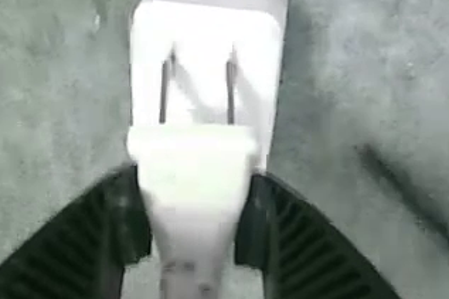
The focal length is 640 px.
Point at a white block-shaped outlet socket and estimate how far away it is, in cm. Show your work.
Pixel: (207, 23)
Endpoints: (131, 59), (279, 75)
Apparent size = sqrt((279 - 131)^2 + (75 - 59)^2) = 149 px
Actual size: about 3.0 cm
Depth = focal length * actual size / apparent size = 640 * 3.0 / 149 = 12.9 cm
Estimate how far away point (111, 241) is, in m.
0.105
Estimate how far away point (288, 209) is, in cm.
11.3
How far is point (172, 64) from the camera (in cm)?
12.9
